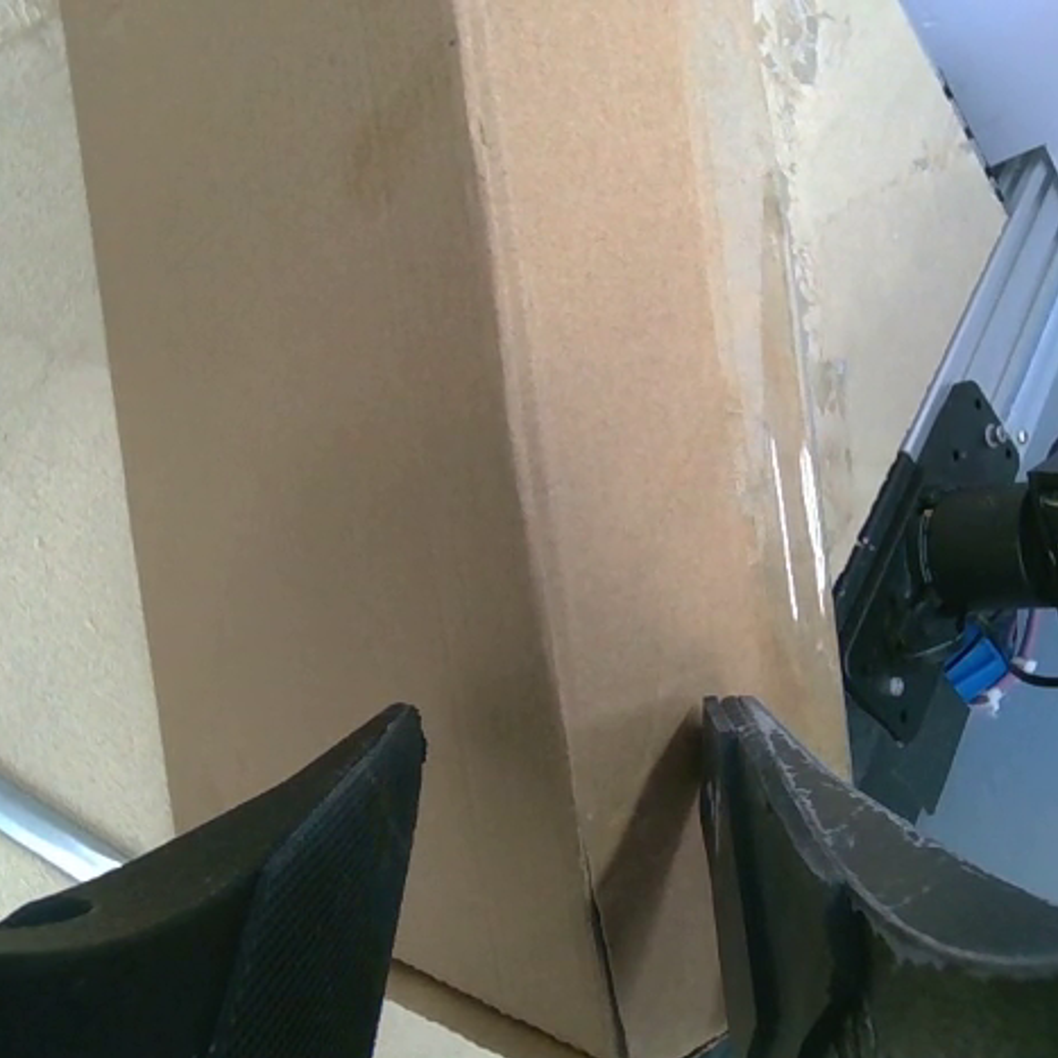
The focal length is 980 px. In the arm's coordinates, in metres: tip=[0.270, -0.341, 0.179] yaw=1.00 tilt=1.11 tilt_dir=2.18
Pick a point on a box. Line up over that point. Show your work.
Box: pixel (472, 413)
Spot straight below the gripper: (572, 711)
Gap right in the picture ≈ -0.021 m
Gap up in the picture ≈ 0.041 m
Picture right, in the arm's axes = (cos(yaw), sin(yaw)) = (cos(1.00), sin(1.00)) = (0.540, 0.841)
Picture up, in the arm's axes = (-sin(yaw), cos(yaw)) = (-0.841, 0.540)
Move = gap right · picture right + gap up · picture up = -0.021 · (0.540, 0.841) + 0.041 · (-0.841, 0.540) = (-0.046, 0.004) m
New position = tip + move = (0.270, -0.341) + (-0.046, 0.004) = (0.224, -0.337) m
Length of the move = √((-0.046)² + 0.004²) = 0.046 m
Lined up to begin with (within 0.02 m)? 0.046 ≥ 0.02, so no
